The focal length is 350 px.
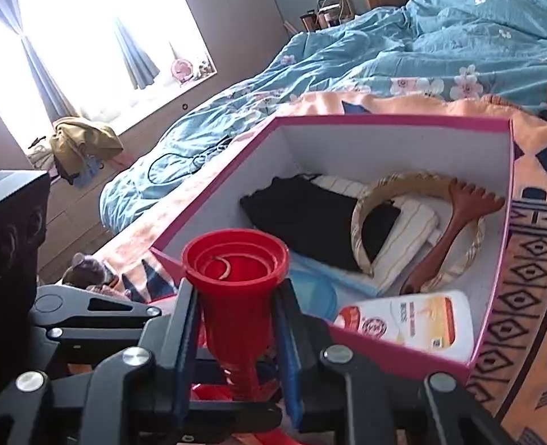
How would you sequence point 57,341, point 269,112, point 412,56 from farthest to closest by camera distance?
point 269,112
point 412,56
point 57,341

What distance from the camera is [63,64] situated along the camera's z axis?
186.7cm

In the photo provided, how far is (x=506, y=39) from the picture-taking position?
88.3cm

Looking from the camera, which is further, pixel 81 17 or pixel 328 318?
pixel 81 17

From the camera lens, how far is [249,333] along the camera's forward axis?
11.5cm

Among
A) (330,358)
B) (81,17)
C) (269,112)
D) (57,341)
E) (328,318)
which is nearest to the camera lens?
(330,358)

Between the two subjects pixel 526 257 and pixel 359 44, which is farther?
pixel 359 44

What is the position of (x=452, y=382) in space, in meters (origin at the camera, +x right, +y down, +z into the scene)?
(0.043, 0.038, 0.068)

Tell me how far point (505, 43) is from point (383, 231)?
1.019 meters

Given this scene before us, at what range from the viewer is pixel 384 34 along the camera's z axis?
1.335 m

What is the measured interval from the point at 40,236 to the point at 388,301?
0.254 meters

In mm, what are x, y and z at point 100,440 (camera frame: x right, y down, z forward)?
(-30, 40, 49)

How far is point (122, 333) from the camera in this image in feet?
0.505

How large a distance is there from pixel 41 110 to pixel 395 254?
7.793ft

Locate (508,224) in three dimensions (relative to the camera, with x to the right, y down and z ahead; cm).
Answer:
(15.7, 0.4, 19.5)

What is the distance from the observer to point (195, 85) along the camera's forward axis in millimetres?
2314

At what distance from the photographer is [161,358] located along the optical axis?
0.254 feet

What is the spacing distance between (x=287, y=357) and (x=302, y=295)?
24.0cm

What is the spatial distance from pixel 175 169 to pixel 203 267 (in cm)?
92.3

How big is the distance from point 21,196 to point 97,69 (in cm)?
246.8

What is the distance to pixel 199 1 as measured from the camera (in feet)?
6.883

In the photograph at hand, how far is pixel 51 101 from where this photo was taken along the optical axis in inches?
74.25

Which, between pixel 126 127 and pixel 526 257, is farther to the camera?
pixel 126 127
